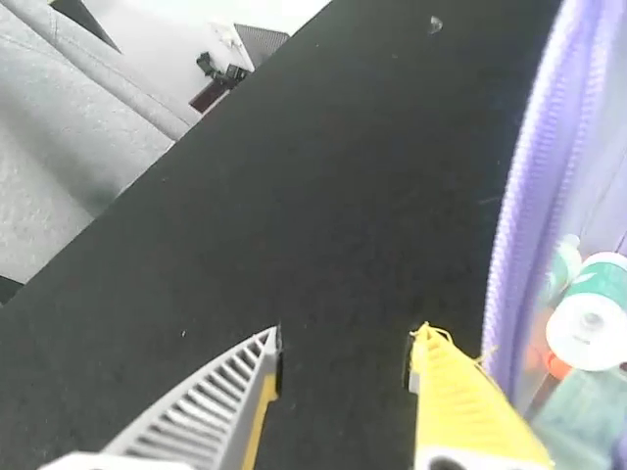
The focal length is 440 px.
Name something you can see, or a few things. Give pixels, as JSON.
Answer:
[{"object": "stationery", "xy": [588, 317]}]

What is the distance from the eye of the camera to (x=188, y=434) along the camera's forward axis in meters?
0.084
